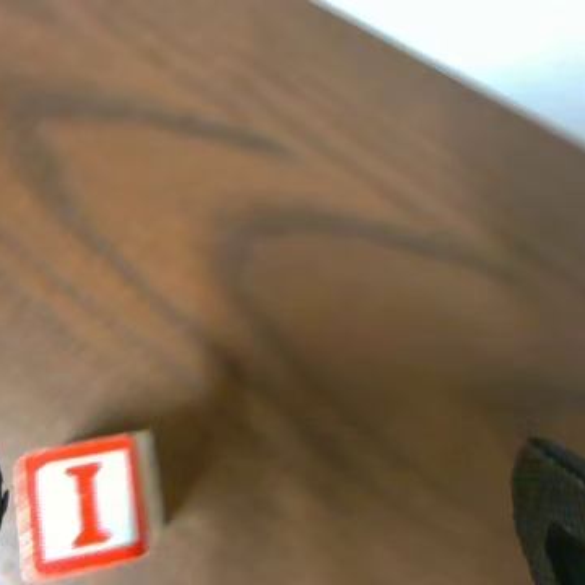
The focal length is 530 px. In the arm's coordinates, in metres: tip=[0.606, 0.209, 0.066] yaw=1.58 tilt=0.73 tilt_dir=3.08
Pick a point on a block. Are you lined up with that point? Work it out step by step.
Block: at (88, 509)
Spot straight below the gripper: (234, 470)
Offset right in the image ≈ -0.037 m
Offset up in the image ≈ -0.009 m
Image right, in the arm's axes = (cos(yaw), sin(yaw)) = (cos(1.58), sin(1.58)) = (-0.009, 1.000)
Image up, in the arm's axes = (-sin(yaw), cos(yaw)) = (-1.000, -0.009)
Move = offset right · image right + offset up · image up = -0.037 · (-0.009, 1.000) + (-0.009) · (-1.000, -0.009) = (0.009, -0.037) m
New position = tip + move = (0.606, 0.209) + (0.009, -0.037) = (0.615, 0.172) m
Length of the move = √(0.009² + (-0.037)²) = 0.038 m
Lined up (within 0.02 m)? 0.038 ≥ 0.02, so no
